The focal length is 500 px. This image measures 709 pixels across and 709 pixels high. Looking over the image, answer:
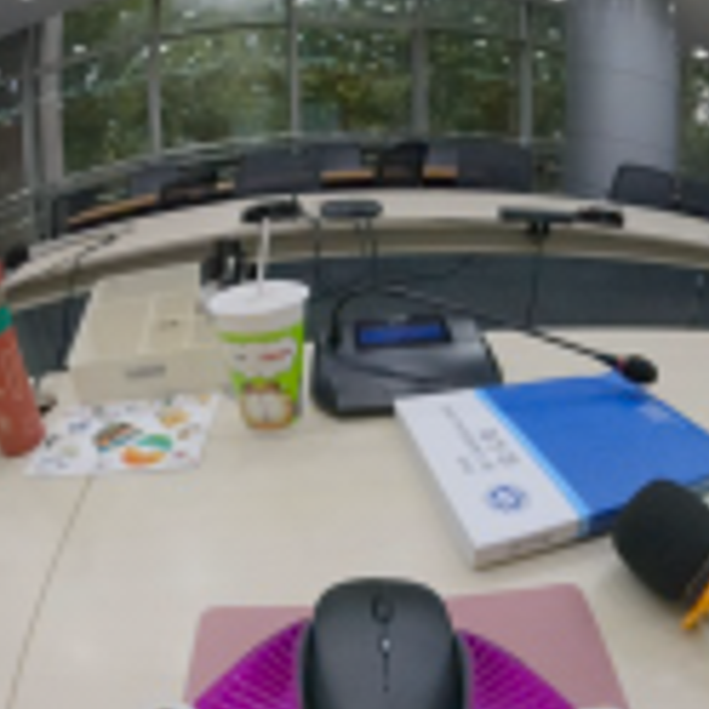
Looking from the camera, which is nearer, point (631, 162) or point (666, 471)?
point (666, 471)

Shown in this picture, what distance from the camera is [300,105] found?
4696 millimetres

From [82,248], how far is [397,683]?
1999mm

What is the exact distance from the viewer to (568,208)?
6.050ft

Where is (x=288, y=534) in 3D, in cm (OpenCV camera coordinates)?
(-5.1, 13.4, 35.8)

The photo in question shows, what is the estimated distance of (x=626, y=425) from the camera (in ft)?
1.400

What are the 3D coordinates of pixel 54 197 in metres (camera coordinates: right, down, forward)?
(-2.948, -1.694, 4.110)

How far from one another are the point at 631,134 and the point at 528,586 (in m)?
3.998

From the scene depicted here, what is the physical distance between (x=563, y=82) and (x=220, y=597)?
20.436 feet

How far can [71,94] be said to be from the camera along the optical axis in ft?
13.042

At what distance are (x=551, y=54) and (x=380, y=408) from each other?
5.989 metres

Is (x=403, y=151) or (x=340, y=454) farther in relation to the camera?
(x=403, y=151)

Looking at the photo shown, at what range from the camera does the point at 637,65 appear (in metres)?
2.910

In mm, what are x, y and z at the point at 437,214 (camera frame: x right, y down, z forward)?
(270, -480, 1632)

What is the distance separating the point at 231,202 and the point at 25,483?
2024mm

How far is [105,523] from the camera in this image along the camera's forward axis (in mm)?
373

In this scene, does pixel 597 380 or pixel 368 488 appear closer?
pixel 368 488

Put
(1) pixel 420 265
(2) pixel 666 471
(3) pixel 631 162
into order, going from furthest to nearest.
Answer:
(3) pixel 631 162
(1) pixel 420 265
(2) pixel 666 471

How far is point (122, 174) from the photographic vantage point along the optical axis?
4.489 meters

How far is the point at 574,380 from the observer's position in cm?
51.7

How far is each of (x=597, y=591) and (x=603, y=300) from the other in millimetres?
3190

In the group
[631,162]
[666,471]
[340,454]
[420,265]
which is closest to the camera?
[666,471]

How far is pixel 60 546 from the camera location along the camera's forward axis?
346 millimetres
